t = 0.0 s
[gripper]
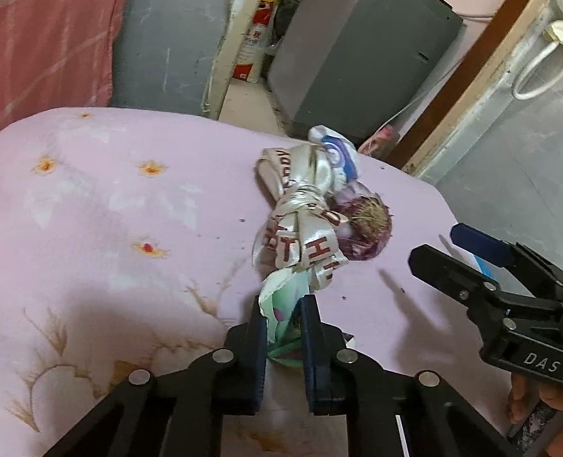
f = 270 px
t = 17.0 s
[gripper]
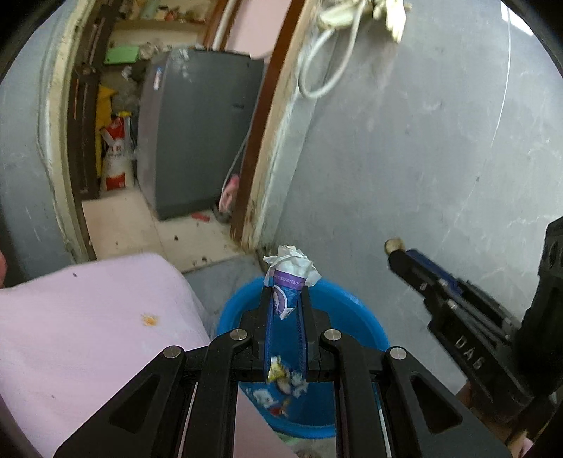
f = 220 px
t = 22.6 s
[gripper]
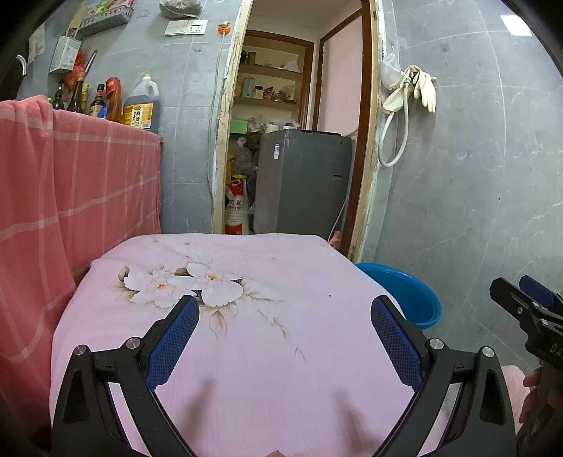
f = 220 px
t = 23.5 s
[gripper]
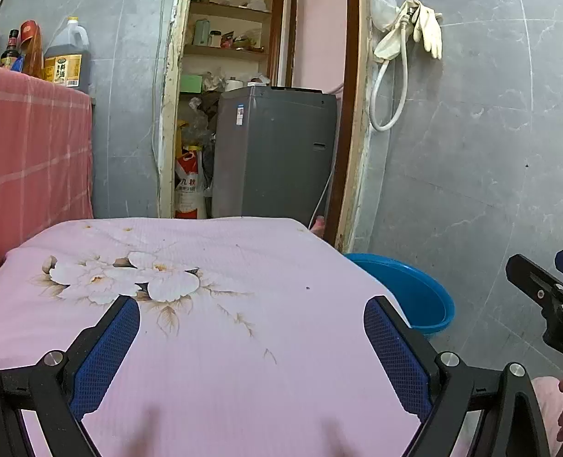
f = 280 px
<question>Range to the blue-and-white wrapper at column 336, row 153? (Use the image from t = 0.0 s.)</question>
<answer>15.8 centimeters</answer>
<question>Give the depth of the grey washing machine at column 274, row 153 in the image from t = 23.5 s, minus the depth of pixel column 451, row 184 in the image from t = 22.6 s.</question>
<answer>64.4 centimeters</answer>
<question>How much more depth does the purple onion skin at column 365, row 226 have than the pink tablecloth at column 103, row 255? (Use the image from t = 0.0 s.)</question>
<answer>5.3 centimeters</answer>
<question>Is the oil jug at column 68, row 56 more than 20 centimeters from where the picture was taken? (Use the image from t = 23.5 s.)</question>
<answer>yes</answer>
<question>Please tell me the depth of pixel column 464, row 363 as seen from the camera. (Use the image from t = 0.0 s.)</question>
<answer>13.2 centimeters</answer>
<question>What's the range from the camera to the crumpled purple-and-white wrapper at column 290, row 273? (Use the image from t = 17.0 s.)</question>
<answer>10.7 centimeters</answer>
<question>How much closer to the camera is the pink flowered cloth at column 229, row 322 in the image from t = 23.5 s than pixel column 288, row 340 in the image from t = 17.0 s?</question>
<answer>23.6 centimeters</answer>
